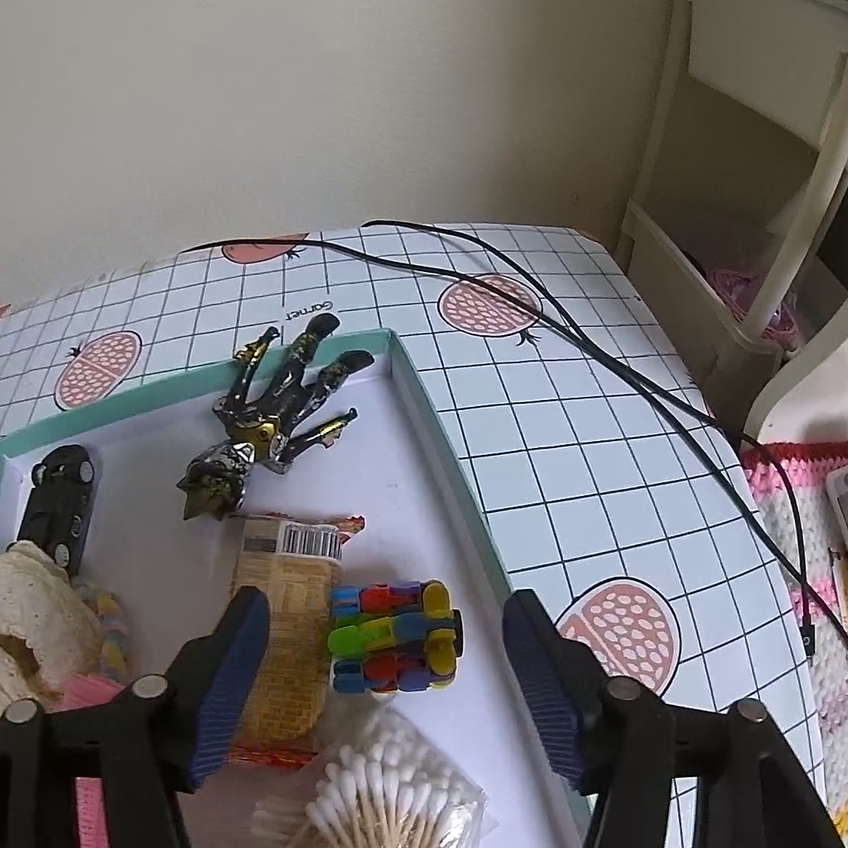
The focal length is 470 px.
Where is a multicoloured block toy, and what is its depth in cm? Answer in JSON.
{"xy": [396, 638], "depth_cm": 13.8}
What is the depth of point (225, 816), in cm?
13.3
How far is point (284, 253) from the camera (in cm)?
31.5
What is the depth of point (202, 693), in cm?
7.3
